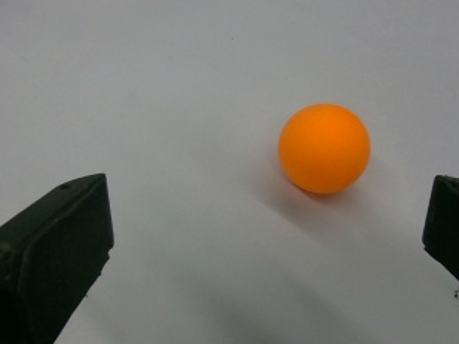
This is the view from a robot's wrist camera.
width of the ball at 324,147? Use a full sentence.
To grasp the ball at 324,147, the gripper must open about 3.9 cm.
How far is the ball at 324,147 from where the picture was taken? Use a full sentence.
The ball at 324,147 appears at a camera distance of 12.9 cm.
